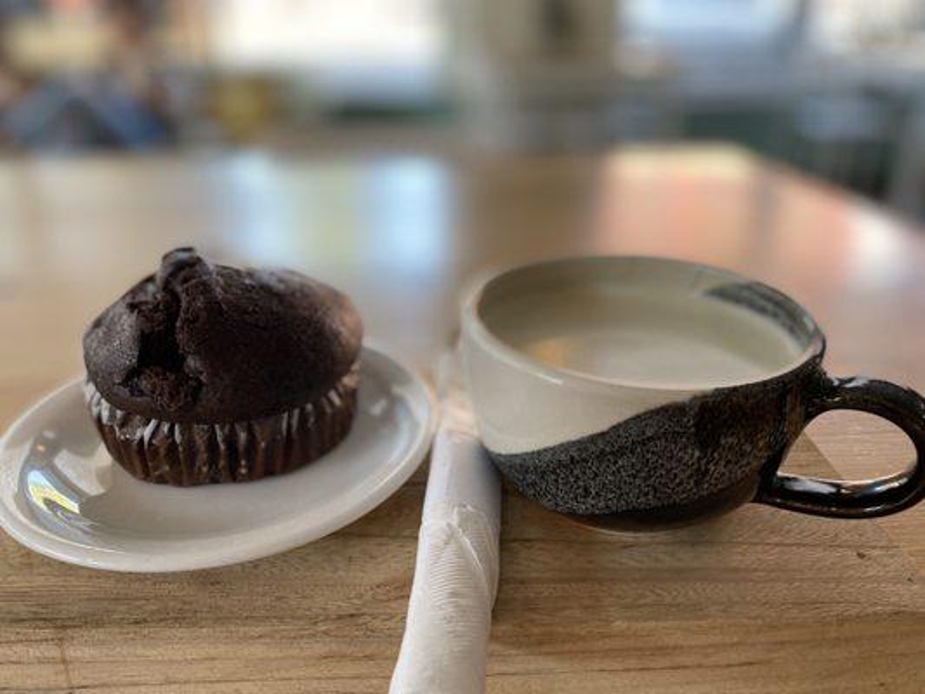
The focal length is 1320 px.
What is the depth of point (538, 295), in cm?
40.5
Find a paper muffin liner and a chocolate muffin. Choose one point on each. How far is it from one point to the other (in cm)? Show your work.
Paper muffin liner: pixel (226, 441), depth ≈ 38.4 cm
Chocolate muffin: pixel (223, 373), depth ≈ 37.6 cm
Difference in the image plane ≈ 2.0 cm
Depth difference = 38.4 − 37.6 = 0.8 cm
Distance = √(difference in the image plane² + depth difference²) = √(2.0² + 0.8²) = 2.2 cm
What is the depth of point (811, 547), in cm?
36.9
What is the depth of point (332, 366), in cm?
39.8
